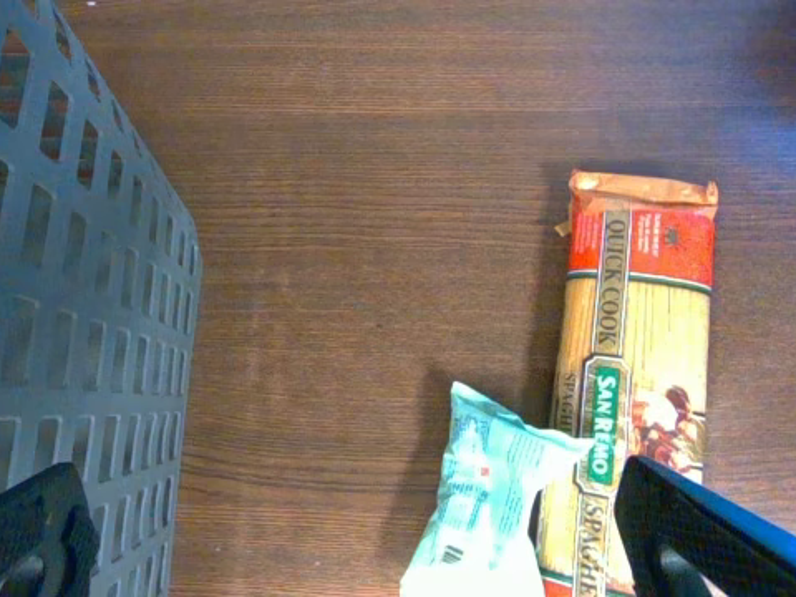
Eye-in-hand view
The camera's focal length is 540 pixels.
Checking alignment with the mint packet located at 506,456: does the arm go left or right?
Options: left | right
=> right
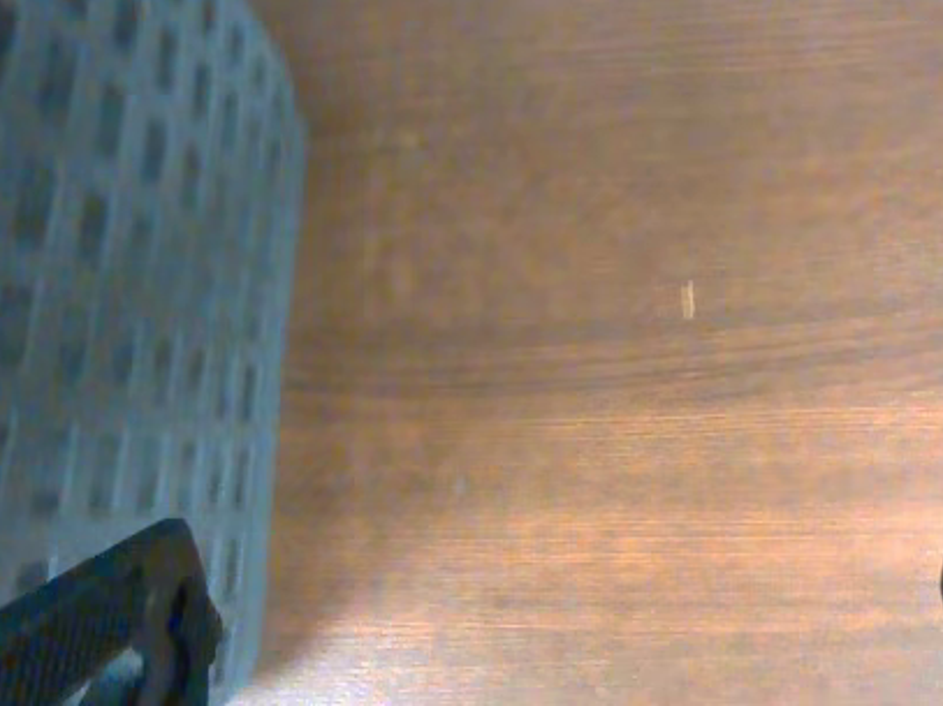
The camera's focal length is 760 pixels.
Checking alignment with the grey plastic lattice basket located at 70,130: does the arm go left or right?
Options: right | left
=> left
